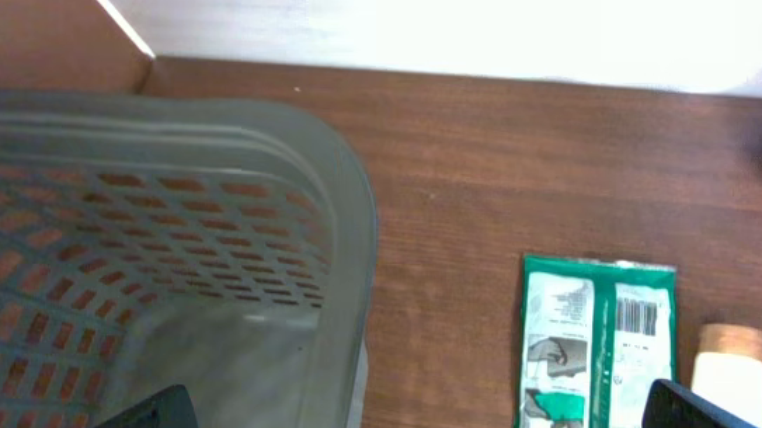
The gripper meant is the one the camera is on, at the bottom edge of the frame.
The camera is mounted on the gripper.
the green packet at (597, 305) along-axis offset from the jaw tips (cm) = 28.7
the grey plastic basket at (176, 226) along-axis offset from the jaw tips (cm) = 19.2
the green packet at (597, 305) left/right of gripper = right
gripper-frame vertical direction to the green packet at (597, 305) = down
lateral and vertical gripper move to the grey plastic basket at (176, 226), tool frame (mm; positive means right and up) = -156, -42
